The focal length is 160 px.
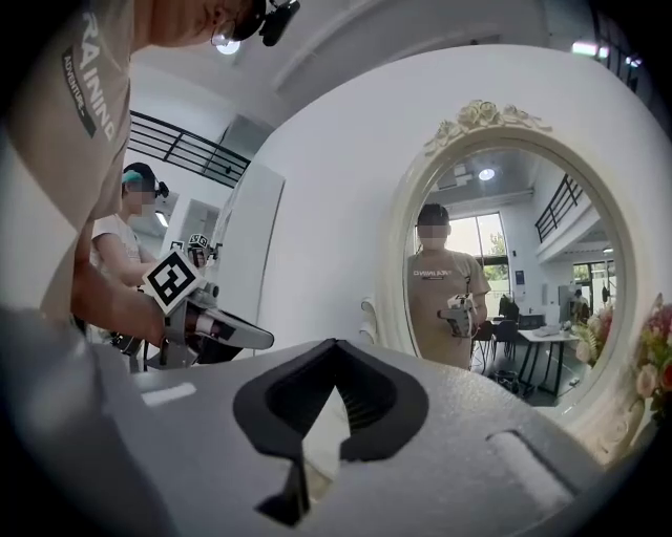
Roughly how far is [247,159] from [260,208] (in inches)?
114.59

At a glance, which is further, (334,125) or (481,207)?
(334,125)

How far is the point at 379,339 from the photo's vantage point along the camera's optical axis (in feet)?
0.96

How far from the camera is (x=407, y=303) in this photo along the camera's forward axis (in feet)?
0.94

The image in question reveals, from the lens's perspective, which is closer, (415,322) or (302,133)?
(415,322)

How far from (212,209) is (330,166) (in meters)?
2.83

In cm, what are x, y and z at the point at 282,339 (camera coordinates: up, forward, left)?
(-29.9, 59.9, 22.4)

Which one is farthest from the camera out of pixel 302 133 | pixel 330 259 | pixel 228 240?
pixel 302 133

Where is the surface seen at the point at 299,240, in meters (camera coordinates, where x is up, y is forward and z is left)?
(0.108, 0.644, 0.157)

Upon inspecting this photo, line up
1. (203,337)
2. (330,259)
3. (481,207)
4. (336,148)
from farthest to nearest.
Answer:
(336,148) → (330,259) → (481,207) → (203,337)

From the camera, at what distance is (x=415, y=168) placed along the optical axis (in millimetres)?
296

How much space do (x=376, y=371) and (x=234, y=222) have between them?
2.885 feet

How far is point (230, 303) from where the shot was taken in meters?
0.68

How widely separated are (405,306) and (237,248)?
31.03 inches

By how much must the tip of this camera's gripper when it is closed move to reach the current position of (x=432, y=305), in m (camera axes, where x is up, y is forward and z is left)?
(-0.019, 0.156, -0.180)

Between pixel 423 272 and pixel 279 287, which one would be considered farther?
pixel 279 287

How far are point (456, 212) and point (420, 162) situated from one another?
0.14 meters

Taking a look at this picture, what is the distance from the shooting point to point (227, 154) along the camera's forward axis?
2548 mm

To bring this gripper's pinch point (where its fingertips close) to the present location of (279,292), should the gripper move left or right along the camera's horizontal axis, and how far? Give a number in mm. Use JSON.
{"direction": "left", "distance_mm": 250}

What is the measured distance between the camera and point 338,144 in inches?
23.48

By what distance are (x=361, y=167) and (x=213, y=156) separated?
12.964 feet

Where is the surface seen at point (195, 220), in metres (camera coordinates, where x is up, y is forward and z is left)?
(1.010, 2.727, 3.108)

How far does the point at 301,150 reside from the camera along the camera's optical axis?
0.86 meters

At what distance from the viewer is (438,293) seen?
26.1 centimetres

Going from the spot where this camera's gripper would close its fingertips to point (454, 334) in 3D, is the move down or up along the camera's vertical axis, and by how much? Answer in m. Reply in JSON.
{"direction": "down", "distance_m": 0.065}

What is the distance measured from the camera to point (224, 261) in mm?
667

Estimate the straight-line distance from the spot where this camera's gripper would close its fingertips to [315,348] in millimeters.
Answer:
14
